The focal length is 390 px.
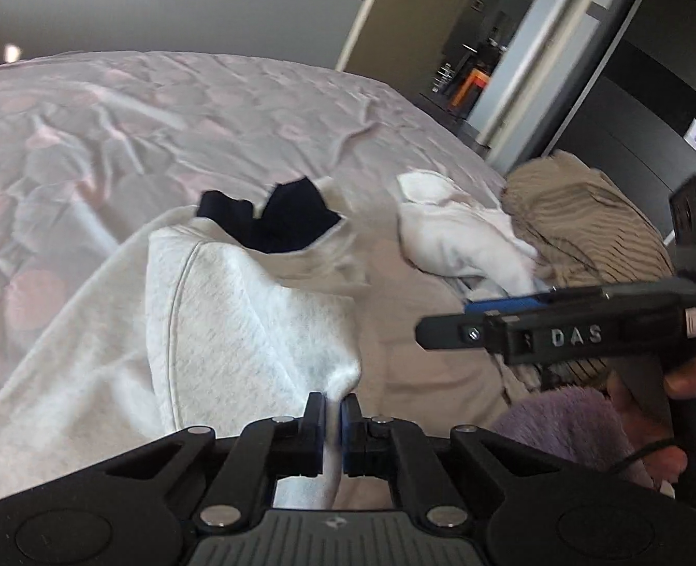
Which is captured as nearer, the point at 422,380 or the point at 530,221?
the point at 422,380

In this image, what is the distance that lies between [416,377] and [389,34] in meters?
1.94

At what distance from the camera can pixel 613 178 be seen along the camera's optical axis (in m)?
1.48

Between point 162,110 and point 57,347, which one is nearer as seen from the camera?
point 57,347

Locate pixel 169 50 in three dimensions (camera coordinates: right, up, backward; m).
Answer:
(-0.805, 1.090, -1.391)

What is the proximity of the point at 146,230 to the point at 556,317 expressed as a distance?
13.60 inches

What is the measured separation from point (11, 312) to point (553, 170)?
69.6 cm

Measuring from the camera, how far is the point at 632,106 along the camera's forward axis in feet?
4.28

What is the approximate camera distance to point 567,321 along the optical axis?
12.6 cm

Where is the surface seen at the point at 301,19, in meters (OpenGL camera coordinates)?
(-0.210, 1.286, -1.542)

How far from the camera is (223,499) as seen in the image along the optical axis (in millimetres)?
60

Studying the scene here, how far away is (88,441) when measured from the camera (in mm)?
194

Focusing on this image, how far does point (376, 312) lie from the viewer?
442mm

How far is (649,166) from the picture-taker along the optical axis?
130.8cm

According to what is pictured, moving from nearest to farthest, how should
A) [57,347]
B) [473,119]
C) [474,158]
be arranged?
[57,347], [474,158], [473,119]

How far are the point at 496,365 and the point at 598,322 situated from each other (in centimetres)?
36.4

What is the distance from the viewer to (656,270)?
1.198 ft

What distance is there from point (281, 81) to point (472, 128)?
279.0cm

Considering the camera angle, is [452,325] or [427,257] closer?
[452,325]

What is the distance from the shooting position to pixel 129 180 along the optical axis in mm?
428

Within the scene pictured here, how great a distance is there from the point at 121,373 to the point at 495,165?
6.876 ft

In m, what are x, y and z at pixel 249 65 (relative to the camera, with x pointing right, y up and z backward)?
(-0.275, 0.631, -0.952)

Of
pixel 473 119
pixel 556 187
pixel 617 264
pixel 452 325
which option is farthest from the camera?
pixel 473 119
